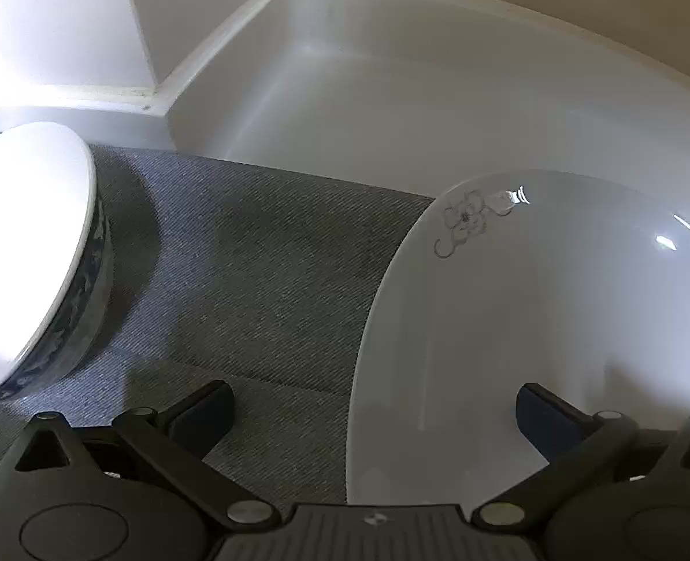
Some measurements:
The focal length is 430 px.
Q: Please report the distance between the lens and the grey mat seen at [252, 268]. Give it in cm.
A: 17.9 cm
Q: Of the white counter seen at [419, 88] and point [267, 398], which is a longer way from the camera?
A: the white counter seen at [419, 88]
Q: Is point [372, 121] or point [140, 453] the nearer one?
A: point [140, 453]
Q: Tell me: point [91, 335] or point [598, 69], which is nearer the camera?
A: point [91, 335]
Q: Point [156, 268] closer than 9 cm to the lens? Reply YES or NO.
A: NO
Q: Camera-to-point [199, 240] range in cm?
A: 18.2 cm
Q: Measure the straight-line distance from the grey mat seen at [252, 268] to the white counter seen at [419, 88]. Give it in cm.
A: 15.5 cm
